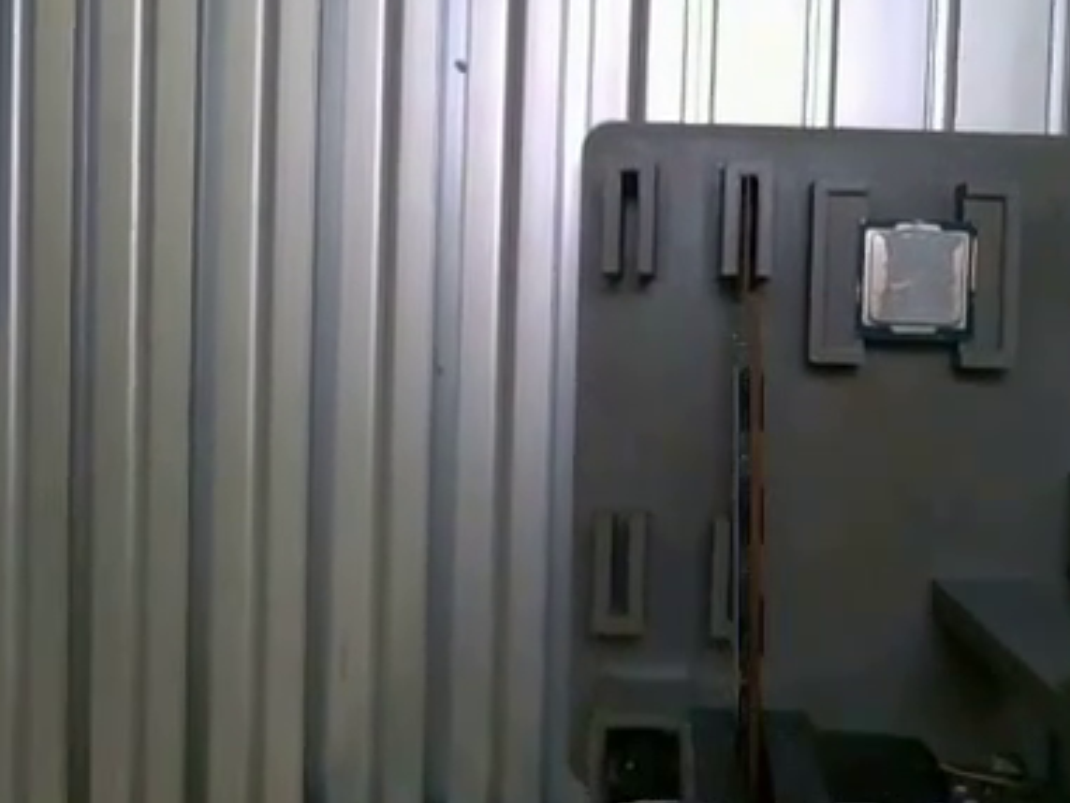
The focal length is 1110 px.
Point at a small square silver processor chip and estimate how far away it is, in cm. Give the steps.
Position in the image: (916, 262)
Edge pixels: (916, 223), (916, 338)
Size in the image = 338 − 223 = 115 px
Real size ≈ 3.5 cm
Depth = focal length × real size / size in the image = 1110 × 3.5 / 115 = 33.8 cm
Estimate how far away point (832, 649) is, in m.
0.36
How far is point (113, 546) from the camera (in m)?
0.36
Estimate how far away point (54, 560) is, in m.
0.36
